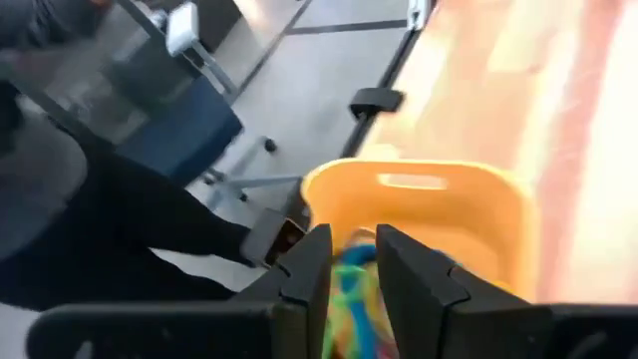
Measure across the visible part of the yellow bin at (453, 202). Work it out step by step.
Physical span ≈ 14.4 cm
Opposite edges: (303, 182), (537, 240)
Apparent span = √((537 - 303)² + (240 - 182)²) = 241 px
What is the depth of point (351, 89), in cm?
161.5
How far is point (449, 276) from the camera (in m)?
0.068
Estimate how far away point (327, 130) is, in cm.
153.2
